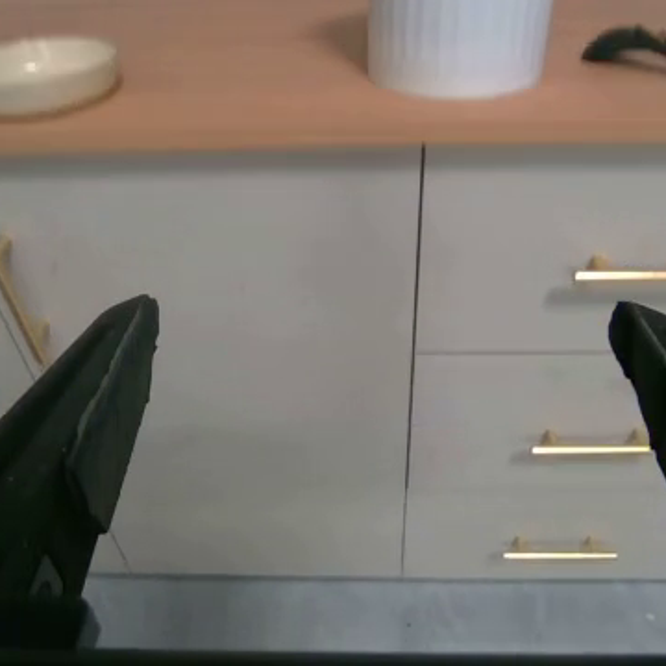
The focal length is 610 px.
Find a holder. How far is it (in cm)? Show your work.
Location: (459, 45)
Edges: (369, 49), (544, 49)
Apparent size = 544 - 369 = 175 px
Physical size: about 12.2 cm
Distance from the camera = focal length * physical size / apparent size = 610 * 12.2 / 175 = 42.5 cm
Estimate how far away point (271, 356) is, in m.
0.553
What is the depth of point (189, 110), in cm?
41.0
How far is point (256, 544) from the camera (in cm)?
77.8
